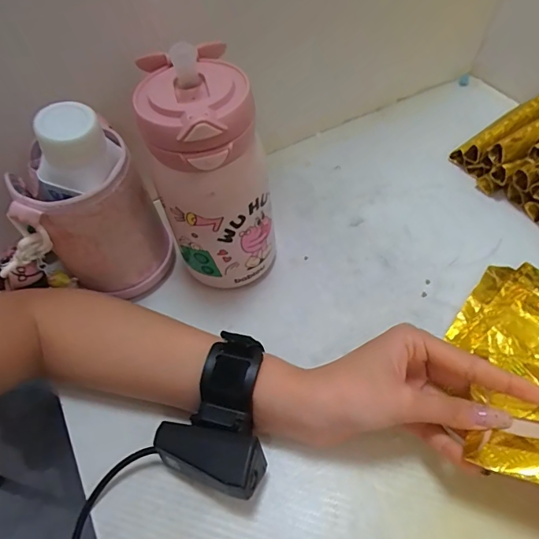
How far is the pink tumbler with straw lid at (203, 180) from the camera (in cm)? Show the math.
Opposite edges: (178, 42), (239, 286)
Real span ≈ 19.7 cm
Span in pixels = sqrt((239 - 178)^2 + (286 - 42)^2) = 252 px
Focal length ≈ 440 px
Depth = focal length * real span / span in pixels = 440 * 19.7 / 252 = 34.4 cm
